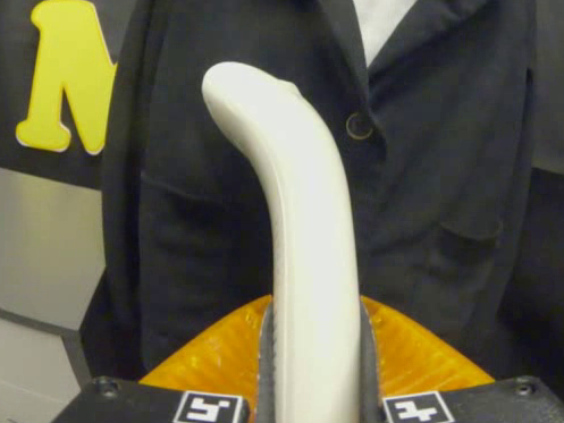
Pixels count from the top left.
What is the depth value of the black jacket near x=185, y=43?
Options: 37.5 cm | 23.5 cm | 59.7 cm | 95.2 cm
23.5 cm
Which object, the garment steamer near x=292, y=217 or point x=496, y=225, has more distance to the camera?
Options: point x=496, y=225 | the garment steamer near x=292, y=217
point x=496, y=225
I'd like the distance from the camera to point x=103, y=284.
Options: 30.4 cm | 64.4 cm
30.4 cm
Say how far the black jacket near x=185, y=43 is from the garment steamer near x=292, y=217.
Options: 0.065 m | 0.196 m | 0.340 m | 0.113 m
0.196 m
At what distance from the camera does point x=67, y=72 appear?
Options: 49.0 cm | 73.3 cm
49.0 cm
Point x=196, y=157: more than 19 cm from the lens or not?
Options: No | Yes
Yes
